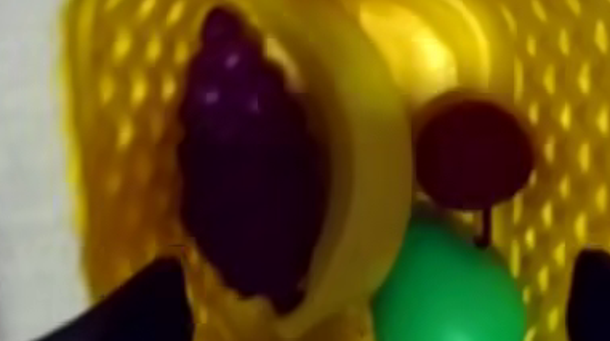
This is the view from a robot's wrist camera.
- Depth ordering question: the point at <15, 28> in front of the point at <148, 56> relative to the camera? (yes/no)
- No.
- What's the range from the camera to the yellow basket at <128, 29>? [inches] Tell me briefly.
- Close to 7.2 inches.
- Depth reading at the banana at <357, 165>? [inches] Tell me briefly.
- I'd say 8.9 inches.
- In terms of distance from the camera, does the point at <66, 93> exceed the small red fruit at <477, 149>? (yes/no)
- No.
